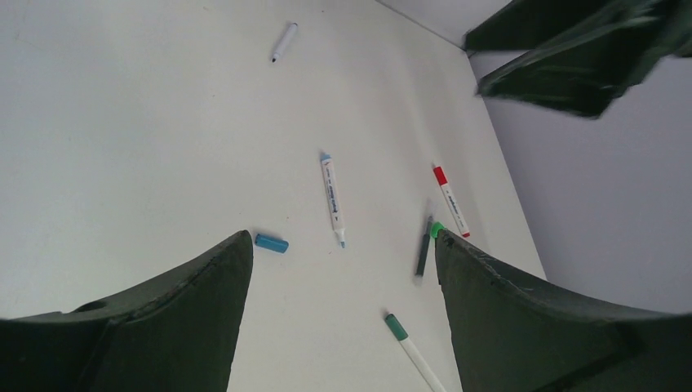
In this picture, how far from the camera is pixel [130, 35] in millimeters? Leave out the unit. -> 321
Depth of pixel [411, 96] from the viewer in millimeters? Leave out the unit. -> 616
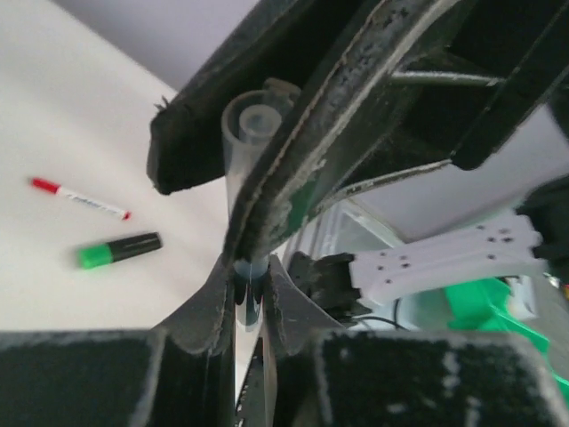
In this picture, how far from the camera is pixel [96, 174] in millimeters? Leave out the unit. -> 501
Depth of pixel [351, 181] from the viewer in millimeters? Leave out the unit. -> 84
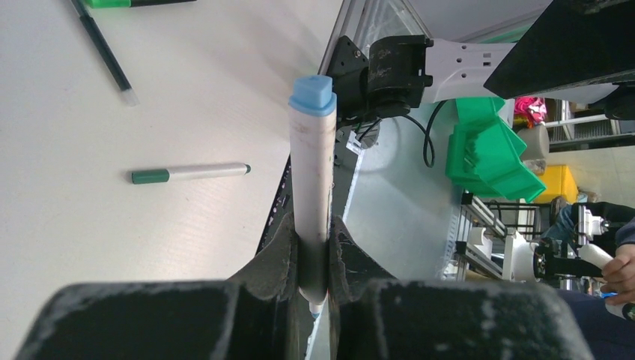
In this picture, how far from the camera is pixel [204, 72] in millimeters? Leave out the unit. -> 349
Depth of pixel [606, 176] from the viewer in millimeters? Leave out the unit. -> 3706
